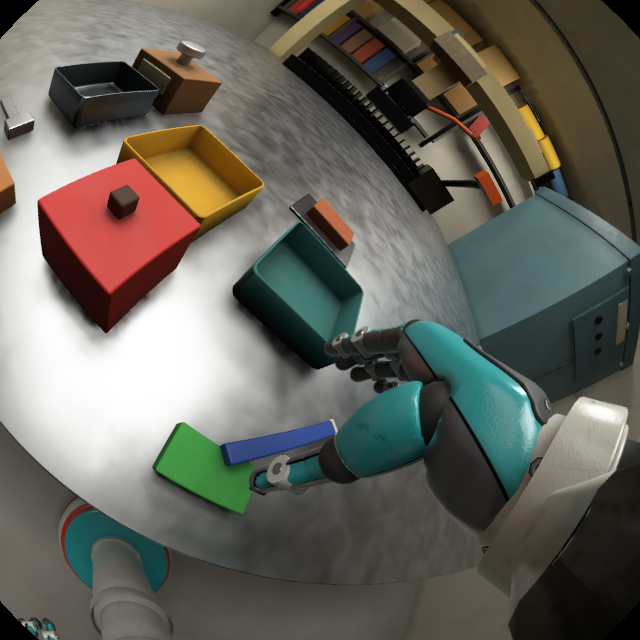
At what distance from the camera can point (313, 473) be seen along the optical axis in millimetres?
65

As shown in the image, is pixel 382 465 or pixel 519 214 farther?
pixel 519 214

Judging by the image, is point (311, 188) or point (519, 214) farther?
point (519, 214)

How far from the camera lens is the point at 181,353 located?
17.9 cm

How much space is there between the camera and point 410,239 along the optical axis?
3.251ft

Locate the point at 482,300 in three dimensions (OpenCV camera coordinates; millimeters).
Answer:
(1216, -146, 1654)

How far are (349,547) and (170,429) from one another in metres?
0.221

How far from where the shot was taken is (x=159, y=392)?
15.4 centimetres

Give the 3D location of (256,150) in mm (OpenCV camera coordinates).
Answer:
(-118, -316, 396)

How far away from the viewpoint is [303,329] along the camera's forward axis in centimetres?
23.9

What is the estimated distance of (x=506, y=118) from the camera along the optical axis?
150.1 cm

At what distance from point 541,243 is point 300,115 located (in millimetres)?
1991

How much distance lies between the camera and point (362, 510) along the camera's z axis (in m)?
0.235

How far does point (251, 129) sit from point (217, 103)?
10.4cm

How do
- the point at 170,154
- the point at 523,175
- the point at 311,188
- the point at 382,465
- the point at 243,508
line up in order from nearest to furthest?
the point at 382,465, the point at 243,508, the point at 170,154, the point at 311,188, the point at 523,175

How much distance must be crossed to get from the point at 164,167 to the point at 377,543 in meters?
0.517

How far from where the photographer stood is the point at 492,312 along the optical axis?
1507mm

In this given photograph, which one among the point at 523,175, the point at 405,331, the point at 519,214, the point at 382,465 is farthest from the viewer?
the point at 523,175

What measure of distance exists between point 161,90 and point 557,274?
2091 millimetres

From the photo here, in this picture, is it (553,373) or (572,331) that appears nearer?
(572,331)

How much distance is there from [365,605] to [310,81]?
12.894 ft

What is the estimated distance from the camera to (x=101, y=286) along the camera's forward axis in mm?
101

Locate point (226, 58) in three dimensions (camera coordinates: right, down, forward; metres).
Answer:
(-0.366, -1.024, 0.579)
